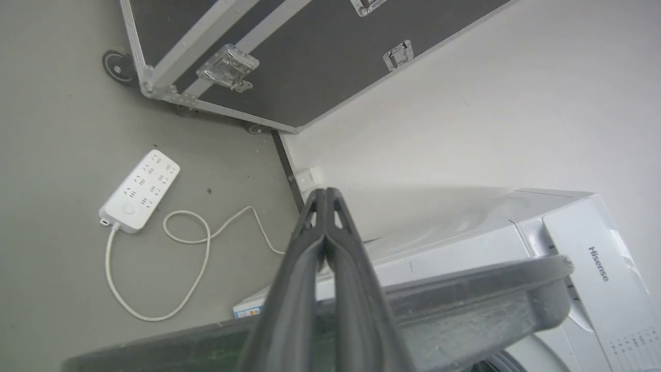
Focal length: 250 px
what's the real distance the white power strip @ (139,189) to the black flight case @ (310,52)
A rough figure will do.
57 centimeters.
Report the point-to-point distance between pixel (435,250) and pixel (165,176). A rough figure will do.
72 centimeters.
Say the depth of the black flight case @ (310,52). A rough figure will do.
70 centimeters.
